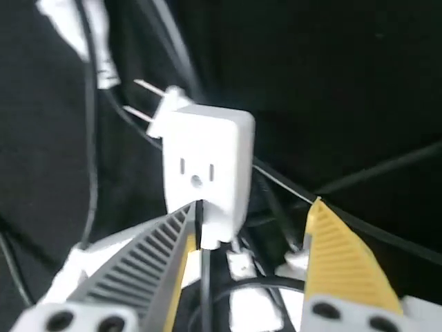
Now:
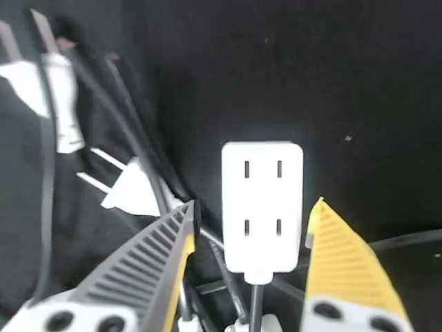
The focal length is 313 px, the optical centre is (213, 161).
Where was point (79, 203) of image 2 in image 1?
[121, 143]
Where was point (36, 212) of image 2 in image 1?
[82, 159]
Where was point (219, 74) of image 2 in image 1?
out of view
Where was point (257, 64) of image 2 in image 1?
out of view
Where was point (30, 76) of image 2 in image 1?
[69, 10]
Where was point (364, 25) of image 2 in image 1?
out of view
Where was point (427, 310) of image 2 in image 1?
out of view
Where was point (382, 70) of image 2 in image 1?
out of view
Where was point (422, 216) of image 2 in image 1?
out of view
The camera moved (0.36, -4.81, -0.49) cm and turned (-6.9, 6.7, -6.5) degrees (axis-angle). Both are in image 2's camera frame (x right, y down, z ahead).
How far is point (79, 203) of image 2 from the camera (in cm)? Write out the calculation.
In image 1: (121, 143)
Lens distortion: small
Without the rotation = (121, 143) rotated by (6.9, -6.7, 6.5) degrees = (83, 90)
Shift in y = 90 - 203 = -113 px
Pixels from centre = 90 - 161 = -71 px
Depth = (focal length * move down - pixels from centre * move ahead) / shift = (313 * (-4.81) - (-71) * (-0.49)) / (-113) = (-1505.53 - 34.79) / (-113) = -1540.32 / (-113) = 13.6 cm
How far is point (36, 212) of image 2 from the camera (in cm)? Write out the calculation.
In image 1: (82, 159)
Lens distortion: small
Without the rotation = (82, 159) rotated by (6.9, -6.7, 6.5) degrees = (38, 102)
Shift in y = 102 - 212 = -110 px
Pixels from centre = 102 - 161 = -59 px
Depth = (focal length * move down - pixels from centre * move ahead) / shift = (313 * (-4.81) - (-59) * (-0.49)) / (-110) = (-1505.53 - 28.91) / (-110) = -1534.44 / (-110) = 13.9 cm
